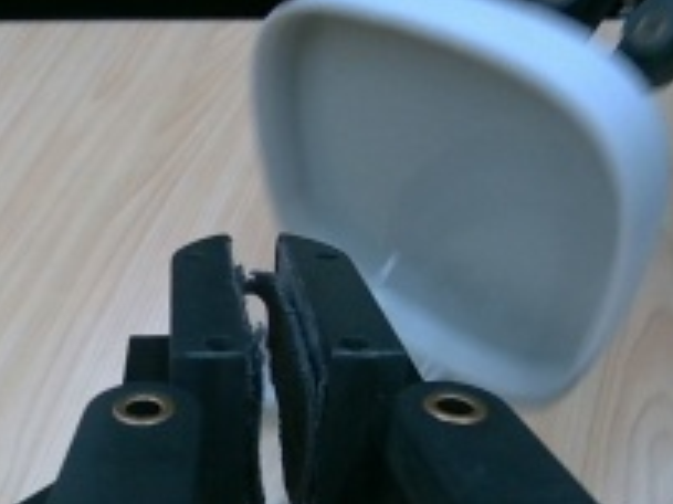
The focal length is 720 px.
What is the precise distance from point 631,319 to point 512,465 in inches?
9.28

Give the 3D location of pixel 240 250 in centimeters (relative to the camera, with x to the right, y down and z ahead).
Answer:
(-4.4, -0.1, 32.7)

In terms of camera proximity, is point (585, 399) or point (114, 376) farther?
point (114, 376)

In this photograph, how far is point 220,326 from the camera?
88 mm

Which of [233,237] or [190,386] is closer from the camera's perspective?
[190,386]

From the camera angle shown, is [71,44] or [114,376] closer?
[114,376]

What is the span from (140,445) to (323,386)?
2.4cm

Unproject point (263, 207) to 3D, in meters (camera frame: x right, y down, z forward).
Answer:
(-0.035, -0.021, 0.342)

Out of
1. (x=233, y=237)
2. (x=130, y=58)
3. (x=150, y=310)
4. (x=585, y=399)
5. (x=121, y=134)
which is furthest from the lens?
(x=130, y=58)

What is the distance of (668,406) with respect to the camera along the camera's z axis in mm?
262

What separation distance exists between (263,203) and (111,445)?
0.281 meters

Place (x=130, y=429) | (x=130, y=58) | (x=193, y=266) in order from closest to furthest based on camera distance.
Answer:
1. (x=130, y=429)
2. (x=193, y=266)
3. (x=130, y=58)

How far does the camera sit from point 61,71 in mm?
438

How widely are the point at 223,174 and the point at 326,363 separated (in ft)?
0.945

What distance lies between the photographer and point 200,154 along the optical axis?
0.372 meters

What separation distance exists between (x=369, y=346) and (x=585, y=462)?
0.192 m

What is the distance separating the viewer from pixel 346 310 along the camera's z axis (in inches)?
3.63

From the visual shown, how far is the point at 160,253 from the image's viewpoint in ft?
1.079

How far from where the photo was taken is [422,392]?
0.079m

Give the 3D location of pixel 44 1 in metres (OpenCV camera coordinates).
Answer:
(-0.372, -0.322, 0.893)

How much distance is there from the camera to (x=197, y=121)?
1.280 ft

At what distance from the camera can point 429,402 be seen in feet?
0.253

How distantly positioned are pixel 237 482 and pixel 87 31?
448mm
